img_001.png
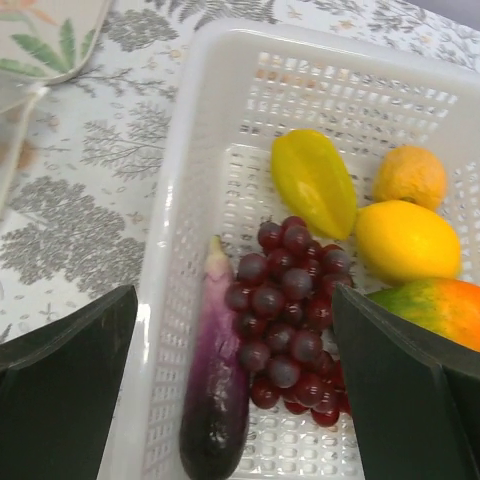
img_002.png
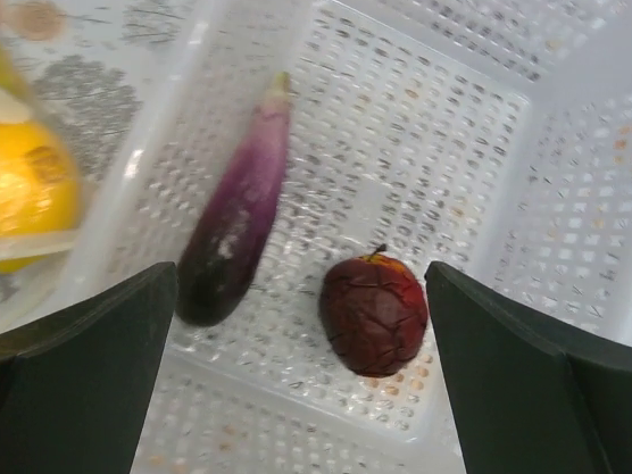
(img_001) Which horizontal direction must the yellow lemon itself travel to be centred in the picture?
Left
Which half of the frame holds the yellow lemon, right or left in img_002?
Left
